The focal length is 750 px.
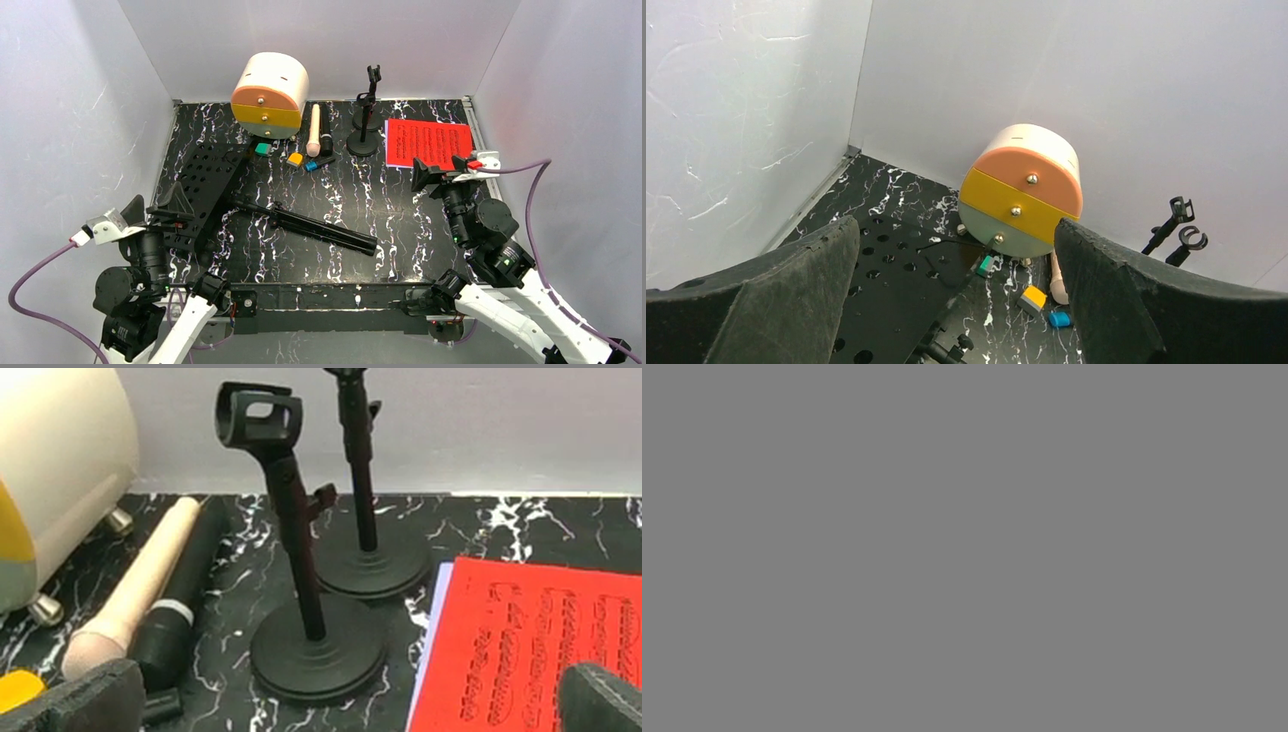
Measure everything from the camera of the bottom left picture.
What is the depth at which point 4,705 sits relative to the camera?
1.913 feet

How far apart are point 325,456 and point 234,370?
0.402 feet

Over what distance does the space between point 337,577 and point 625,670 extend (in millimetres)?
251

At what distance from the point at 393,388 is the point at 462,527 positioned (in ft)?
0.48

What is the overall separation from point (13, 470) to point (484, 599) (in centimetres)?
38.5

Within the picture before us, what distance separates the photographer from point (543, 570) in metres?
0.65

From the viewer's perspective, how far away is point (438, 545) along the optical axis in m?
0.69

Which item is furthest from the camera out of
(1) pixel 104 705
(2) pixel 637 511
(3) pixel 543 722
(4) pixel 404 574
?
(2) pixel 637 511

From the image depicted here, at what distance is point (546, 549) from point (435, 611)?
0.418ft

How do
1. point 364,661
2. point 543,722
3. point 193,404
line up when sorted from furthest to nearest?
1. point 193,404
2. point 364,661
3. point 543,722

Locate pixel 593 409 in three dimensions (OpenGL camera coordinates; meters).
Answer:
(0.257, 0.131, -0.687)

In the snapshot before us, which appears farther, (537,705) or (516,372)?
(516,372)

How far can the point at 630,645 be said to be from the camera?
0.57 m

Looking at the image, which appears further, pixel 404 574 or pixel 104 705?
pixel 404 574

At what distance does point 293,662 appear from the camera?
58.4 centimetres

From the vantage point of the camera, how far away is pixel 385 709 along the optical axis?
559 mm

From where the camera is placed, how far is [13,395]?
1.916ft

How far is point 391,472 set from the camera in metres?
0.76

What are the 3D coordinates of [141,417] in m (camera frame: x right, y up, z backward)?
(-0.181, 0.135, -0.786)

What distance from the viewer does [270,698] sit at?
582 mm

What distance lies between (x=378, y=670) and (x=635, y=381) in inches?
13.94

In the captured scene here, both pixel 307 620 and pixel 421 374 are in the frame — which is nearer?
pixel 307 620

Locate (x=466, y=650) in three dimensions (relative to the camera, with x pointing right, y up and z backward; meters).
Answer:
(0.118, -0.081, -0.591)
